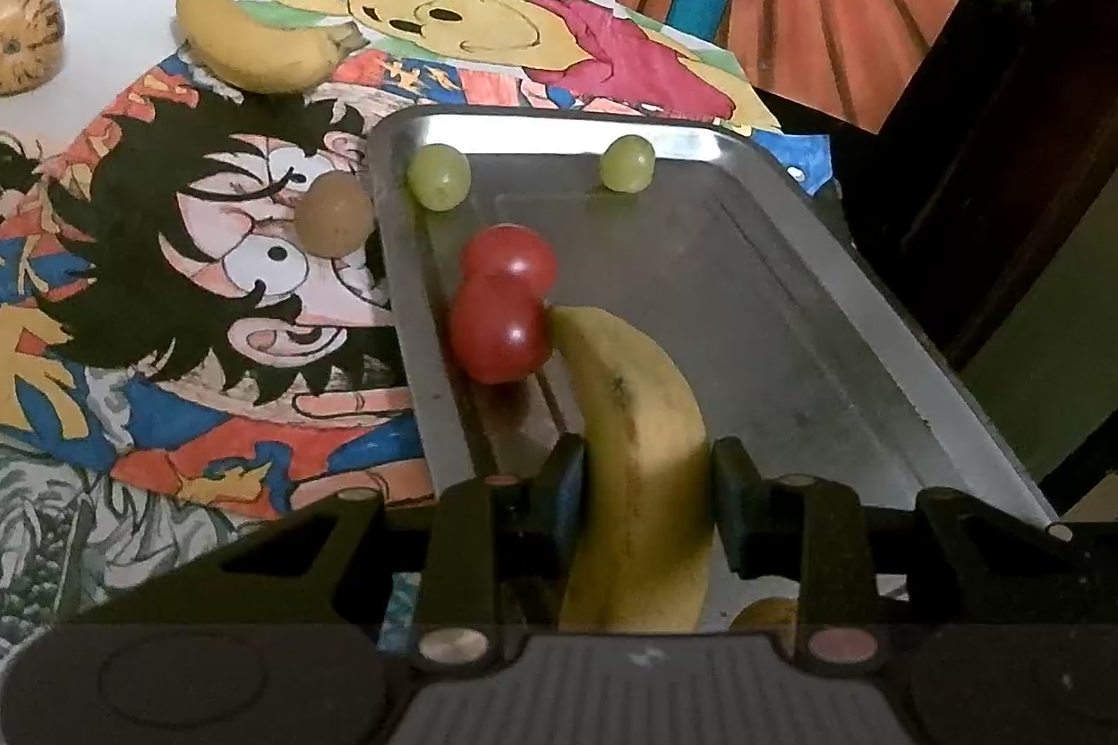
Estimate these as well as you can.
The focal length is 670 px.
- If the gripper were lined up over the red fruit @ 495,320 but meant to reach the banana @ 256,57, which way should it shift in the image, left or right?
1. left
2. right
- 1
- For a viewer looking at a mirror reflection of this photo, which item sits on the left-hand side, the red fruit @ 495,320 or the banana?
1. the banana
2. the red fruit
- 2
